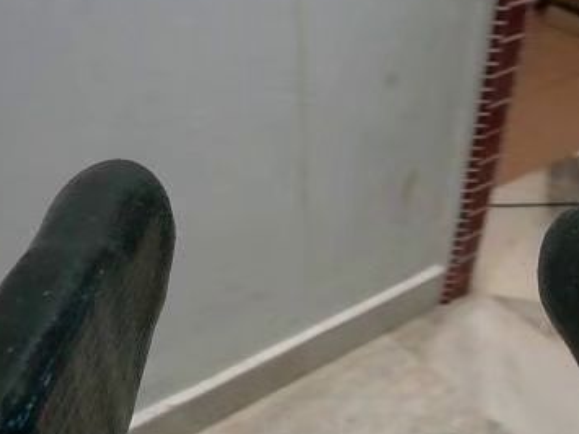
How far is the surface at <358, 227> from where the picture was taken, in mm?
roughly 944 mm
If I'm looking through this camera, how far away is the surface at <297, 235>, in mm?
roughly 879 mm
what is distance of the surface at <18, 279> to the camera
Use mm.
roughly 70 mm
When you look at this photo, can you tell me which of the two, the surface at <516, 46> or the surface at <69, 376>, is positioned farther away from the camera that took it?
the surface at <516, 46>
